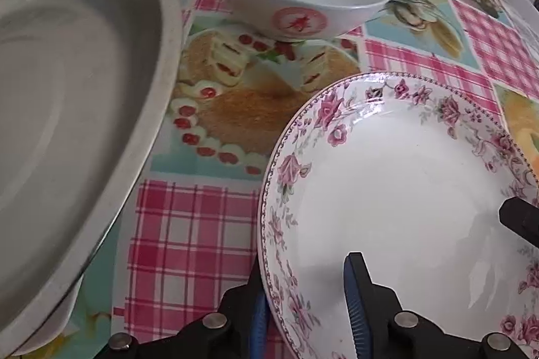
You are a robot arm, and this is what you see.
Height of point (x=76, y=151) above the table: 2.3 cm
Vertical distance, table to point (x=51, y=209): 2.3 cm
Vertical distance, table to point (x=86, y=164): 2.4 cm
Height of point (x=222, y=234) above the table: 0.0 cm
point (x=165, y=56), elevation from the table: 5.5 cm
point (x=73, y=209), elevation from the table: 2.5 cm
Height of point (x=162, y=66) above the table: 5.5 cm
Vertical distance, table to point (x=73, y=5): 3.3 cm
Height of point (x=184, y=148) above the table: 0.0 cm
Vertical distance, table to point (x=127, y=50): 3.1 cm
